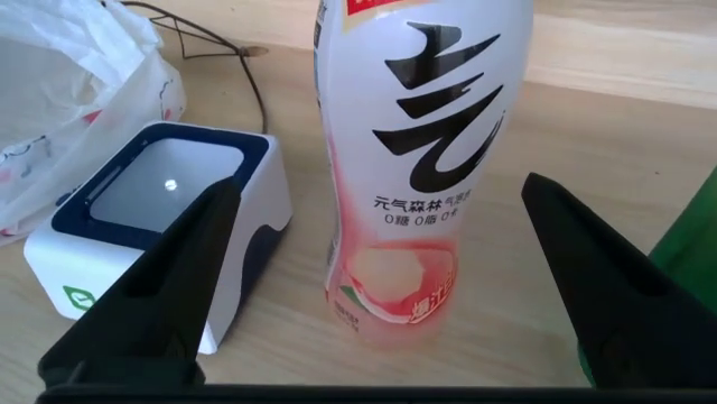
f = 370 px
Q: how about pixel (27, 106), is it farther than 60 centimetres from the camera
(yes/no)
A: no
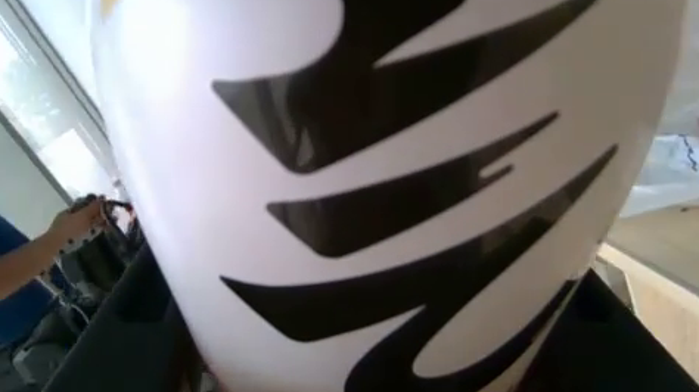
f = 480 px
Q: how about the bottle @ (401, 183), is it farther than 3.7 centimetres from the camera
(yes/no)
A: yes
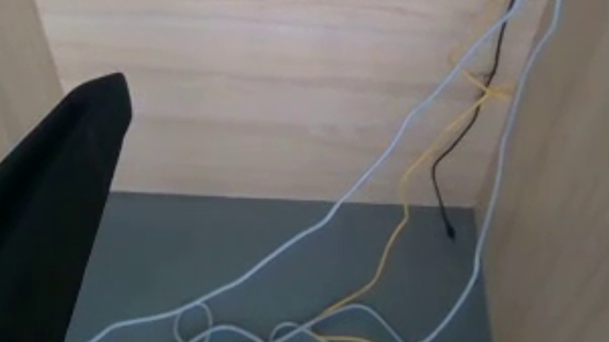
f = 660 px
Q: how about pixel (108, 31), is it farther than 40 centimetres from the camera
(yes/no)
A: yes
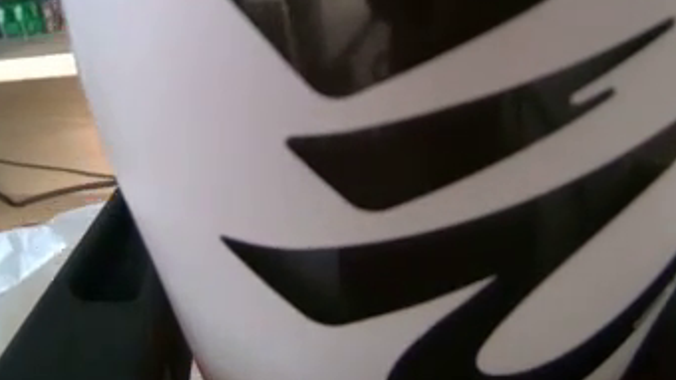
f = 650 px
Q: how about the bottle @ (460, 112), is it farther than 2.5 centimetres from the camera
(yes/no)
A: yes
